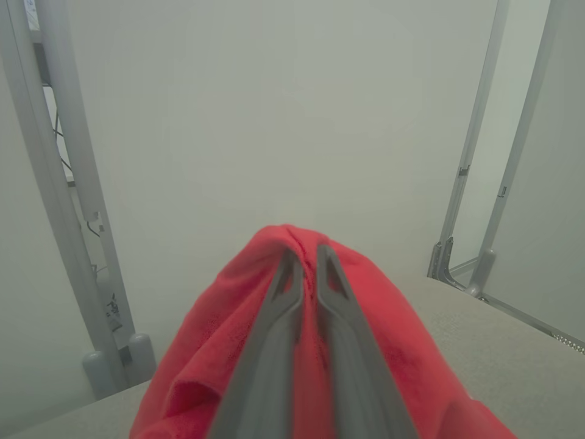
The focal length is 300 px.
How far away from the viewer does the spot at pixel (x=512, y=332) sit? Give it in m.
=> roughly 0.439 m
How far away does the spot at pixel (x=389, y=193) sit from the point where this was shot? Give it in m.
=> roughly 0.816 m
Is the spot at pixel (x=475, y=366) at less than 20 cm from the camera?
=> no
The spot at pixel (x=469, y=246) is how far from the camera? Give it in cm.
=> roughly 103.9 cm
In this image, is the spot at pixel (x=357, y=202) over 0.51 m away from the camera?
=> yes
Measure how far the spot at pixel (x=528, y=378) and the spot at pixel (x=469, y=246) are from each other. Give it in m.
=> roughly 0.769 m
